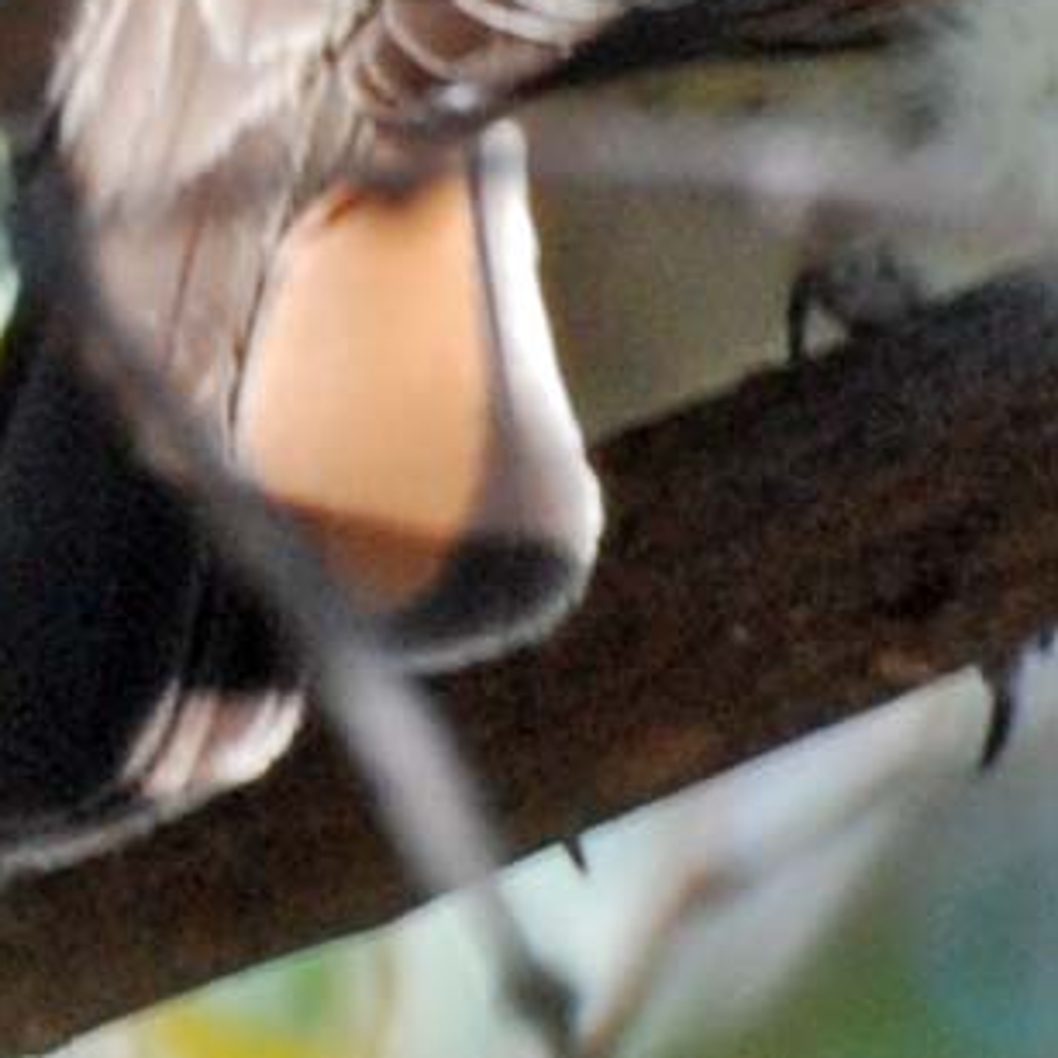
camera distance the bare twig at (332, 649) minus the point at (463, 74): -6 inches
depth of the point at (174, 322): 24 inches
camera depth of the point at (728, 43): 25 inches
